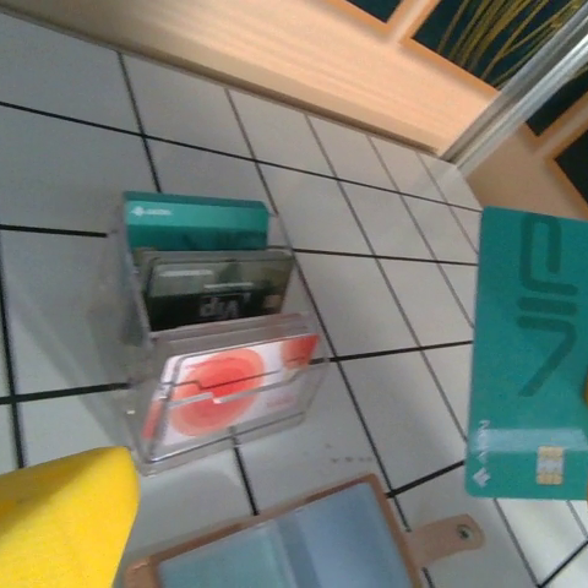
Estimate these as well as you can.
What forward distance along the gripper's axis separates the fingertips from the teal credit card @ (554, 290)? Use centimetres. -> ~6.4 centimetres
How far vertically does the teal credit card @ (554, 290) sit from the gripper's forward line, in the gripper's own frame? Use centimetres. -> Up 0.8 centimetres
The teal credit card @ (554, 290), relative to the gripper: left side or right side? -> Right
